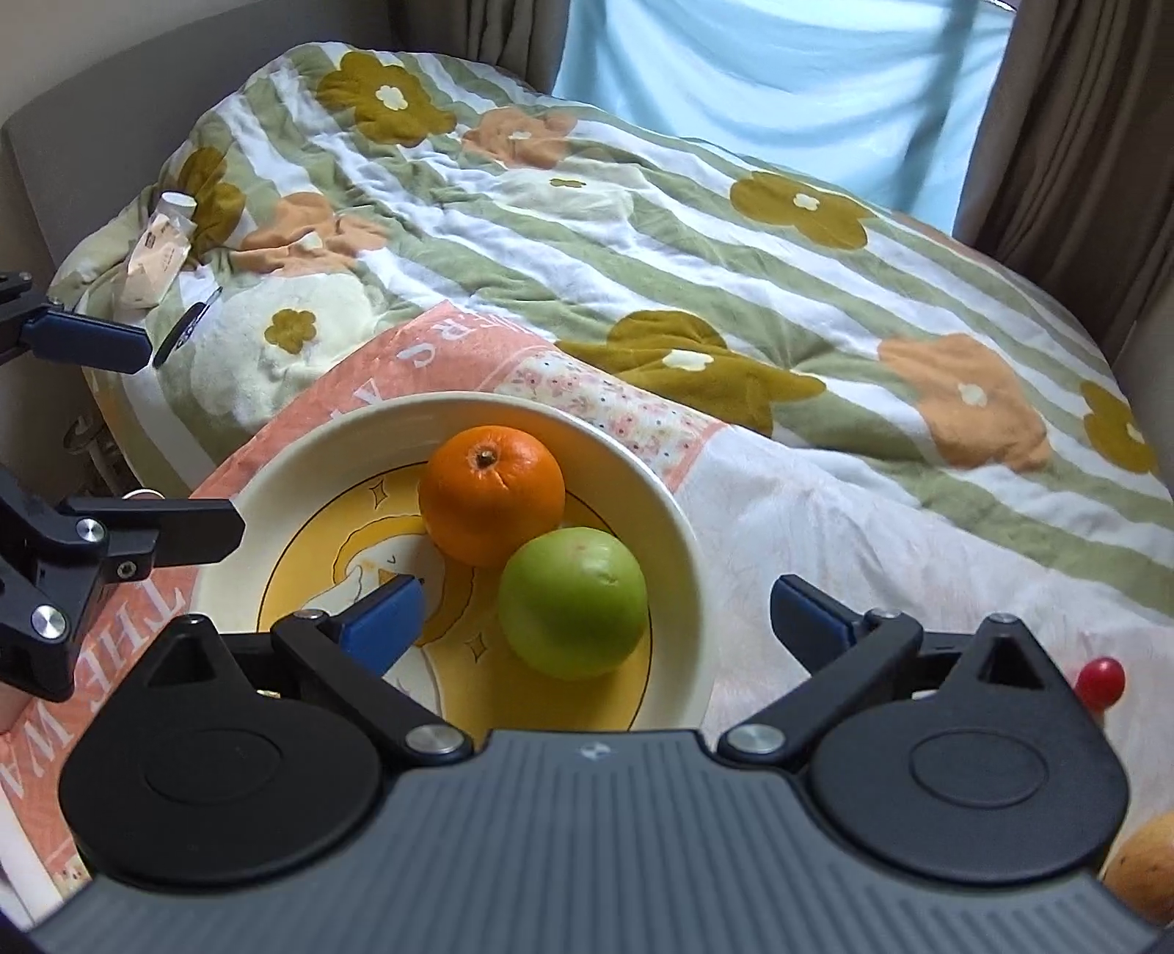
Which vertical line of a 3x3 composition grid lies farther from the cream plate at x=332, y=511: right or left?
Right.

Should a rope on the cream plate at x=332, y=511 be pulled rightwards to centre it in the frame?
Yes.

